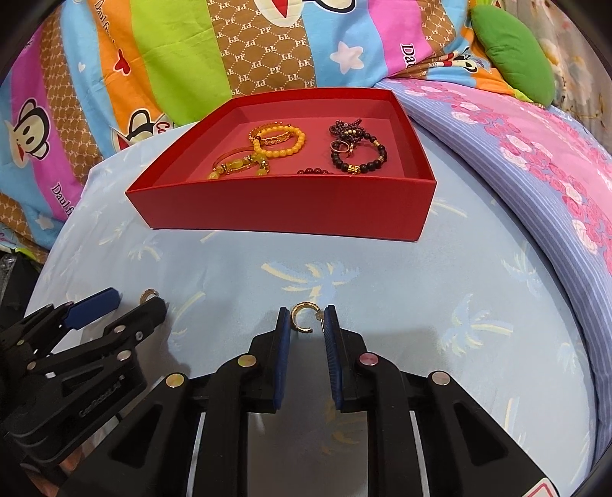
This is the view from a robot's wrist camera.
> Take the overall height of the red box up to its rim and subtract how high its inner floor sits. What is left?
about 49 mm
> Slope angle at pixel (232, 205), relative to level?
about 88 degrees
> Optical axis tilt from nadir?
about 40 degrees
